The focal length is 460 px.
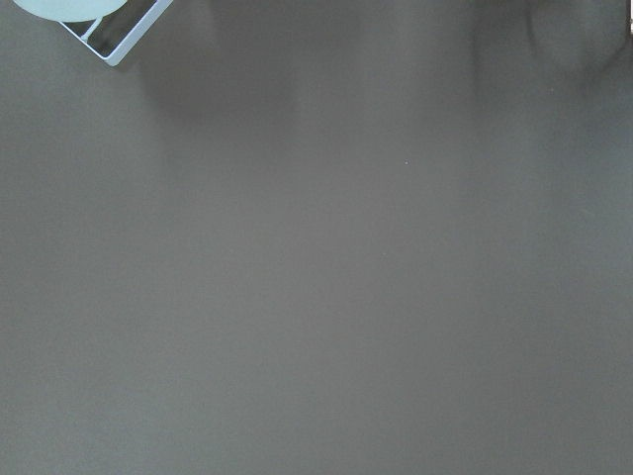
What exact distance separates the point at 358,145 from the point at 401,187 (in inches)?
1.88

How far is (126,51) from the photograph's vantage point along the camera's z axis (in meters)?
0.37

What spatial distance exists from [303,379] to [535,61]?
317 millimetres

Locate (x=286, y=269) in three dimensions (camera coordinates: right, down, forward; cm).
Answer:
(-2.5, 2.4, 36.9)

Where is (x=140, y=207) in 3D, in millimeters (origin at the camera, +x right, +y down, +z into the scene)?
(-141, -26, 369)

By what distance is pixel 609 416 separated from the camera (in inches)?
14.44

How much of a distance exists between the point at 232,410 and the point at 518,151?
0.31 metres

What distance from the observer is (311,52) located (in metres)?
0.37

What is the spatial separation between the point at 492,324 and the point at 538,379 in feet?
0.19

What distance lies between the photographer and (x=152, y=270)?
1.208 ft

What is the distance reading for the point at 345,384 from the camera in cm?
36.7

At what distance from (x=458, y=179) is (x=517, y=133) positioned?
0.06m

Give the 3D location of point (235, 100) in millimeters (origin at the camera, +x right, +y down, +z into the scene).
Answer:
(-65, -113, 371)

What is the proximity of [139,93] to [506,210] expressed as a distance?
0.31m

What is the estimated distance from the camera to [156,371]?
367 mm

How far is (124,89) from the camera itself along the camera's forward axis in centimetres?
37.1

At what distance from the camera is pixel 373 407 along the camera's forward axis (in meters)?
0.37

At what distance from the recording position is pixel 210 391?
36.7 centimetres
